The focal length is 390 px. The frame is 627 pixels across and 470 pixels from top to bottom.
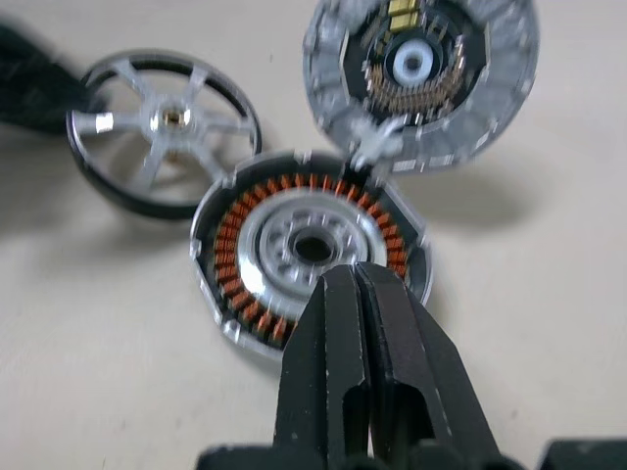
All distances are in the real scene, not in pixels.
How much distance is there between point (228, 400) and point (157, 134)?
11.4 cm

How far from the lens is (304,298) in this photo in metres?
0.14

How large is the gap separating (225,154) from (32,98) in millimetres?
86

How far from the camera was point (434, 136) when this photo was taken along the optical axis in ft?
0.54

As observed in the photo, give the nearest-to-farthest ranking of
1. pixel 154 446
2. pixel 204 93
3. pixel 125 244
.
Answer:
pixel 154 446, pixel 125 244, pixel 204 93

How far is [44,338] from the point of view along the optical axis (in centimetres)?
14.4

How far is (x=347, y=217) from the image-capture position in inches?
6.53

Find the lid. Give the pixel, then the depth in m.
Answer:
(421, 70), 0.162 m

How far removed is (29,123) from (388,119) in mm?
170

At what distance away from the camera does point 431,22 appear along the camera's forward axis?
0.15m

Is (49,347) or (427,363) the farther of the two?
(49,347)

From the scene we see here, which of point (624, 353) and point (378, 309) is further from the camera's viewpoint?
point (624, 353)

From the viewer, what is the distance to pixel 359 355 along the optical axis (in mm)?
65

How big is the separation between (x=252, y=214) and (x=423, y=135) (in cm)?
8.1

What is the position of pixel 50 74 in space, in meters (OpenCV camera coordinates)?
(-0.102, -0.063, 0.151)

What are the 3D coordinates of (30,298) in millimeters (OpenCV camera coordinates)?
(-110, 25, 151)

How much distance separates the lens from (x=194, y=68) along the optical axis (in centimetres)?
19.1

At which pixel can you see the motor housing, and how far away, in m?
(313, 245), 0.158 m

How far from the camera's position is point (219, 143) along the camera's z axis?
208 millimetres
